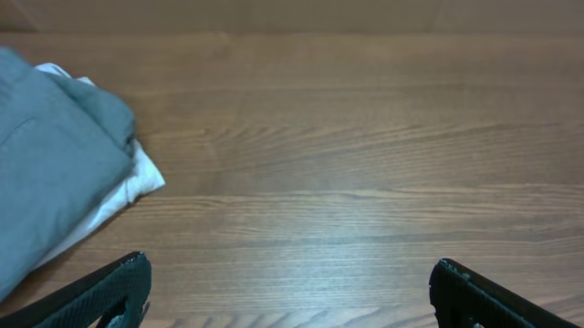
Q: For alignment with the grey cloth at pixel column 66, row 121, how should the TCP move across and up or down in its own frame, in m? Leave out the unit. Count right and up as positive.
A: -0.293, -0.044
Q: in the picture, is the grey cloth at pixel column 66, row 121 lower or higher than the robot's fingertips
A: higher
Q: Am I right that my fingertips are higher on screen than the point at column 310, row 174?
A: no
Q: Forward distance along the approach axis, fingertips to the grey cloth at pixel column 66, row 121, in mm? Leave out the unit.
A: 293
